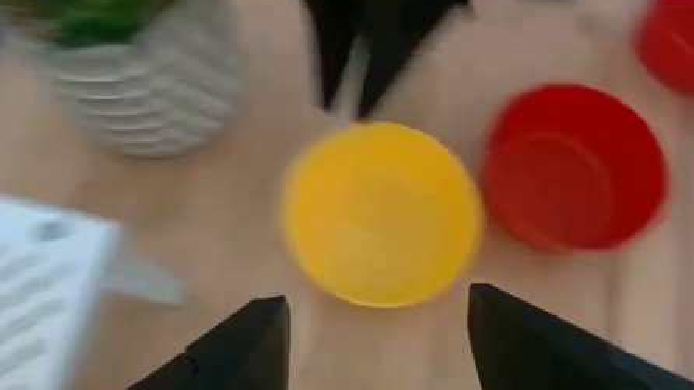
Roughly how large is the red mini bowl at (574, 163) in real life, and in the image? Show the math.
True span ≈ 11.3 cm
Edges: (574, 84), (574, 249)
Span in the image = 249 − 84 = 165 px
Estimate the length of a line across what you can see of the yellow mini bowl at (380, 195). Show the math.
True span ≈ 11.0 cm
Edges: (303, 267), (459, 163)
Span in the image = √((459 − 303)² + (267 − 163)²) = 187 px
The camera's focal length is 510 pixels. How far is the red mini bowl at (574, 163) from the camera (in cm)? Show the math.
Depth = focal length × true span ÷ span in the image = 510 × 11.3 ÷ 165 = 34.9 cm
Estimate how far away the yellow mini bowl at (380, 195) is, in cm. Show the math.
Depth = focal length × true span ÷ span in the image = 510 × 11.0 ÷ 187 = 30.0 cm
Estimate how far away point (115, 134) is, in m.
0.32
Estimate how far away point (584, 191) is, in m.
0.36
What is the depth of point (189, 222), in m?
0.35
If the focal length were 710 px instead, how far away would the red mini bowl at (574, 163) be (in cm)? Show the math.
Depth = focal length × true span ÷ span in the image = 710 × 11.3 ÷ 165 = 48.6 cm
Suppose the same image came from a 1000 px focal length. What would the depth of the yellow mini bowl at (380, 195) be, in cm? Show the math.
Depth = focal length × true span ÷ span in the image = 1000 × 11.0 ÷ 187 = 58.8 cm
